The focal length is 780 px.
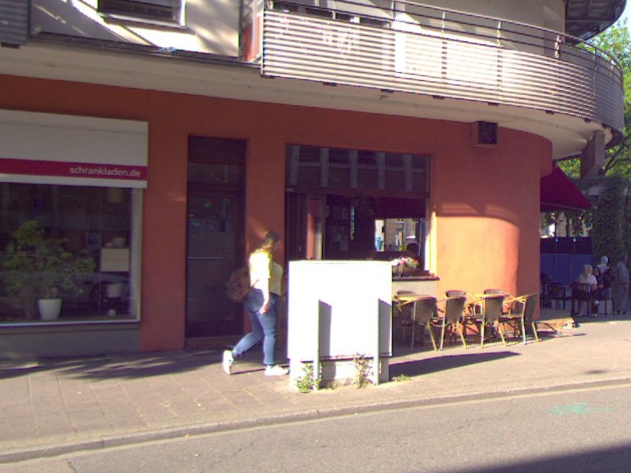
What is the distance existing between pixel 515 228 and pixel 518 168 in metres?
1.11

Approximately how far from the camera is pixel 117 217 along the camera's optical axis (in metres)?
12.9

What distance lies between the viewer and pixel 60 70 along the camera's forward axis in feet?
36.7

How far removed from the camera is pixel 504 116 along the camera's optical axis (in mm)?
13458

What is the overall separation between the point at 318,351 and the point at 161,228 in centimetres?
394

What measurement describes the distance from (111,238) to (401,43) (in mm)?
5273

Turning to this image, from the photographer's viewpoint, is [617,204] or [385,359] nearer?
[385,359]

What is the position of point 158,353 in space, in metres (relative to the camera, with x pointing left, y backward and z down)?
(2.15, -11.59, 1.59)

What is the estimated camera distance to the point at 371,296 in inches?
359

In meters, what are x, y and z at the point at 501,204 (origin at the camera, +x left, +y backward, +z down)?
(-3.44, -14.09, -0.56)

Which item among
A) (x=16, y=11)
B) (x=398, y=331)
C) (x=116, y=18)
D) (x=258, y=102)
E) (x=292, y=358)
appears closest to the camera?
(x=292, y=358)

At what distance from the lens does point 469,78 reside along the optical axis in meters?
12.1

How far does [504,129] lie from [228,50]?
5.23 metres

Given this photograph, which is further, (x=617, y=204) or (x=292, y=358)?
(x=617, y=204)

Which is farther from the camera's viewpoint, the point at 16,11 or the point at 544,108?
the point at 544,108

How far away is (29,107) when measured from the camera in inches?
444

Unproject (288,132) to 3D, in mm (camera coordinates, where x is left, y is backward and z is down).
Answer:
(383, -12619, -1583)

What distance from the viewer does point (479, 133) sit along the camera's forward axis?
1384cm

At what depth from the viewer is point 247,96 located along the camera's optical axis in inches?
488

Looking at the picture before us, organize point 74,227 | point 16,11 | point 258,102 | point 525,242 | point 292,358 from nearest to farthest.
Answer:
point 292,358 → point 16,11 → point 258,102 → point 525,242 → point 74,227

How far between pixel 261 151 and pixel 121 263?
2659mm

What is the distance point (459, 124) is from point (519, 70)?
1.67 m

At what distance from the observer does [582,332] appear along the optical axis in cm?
1309
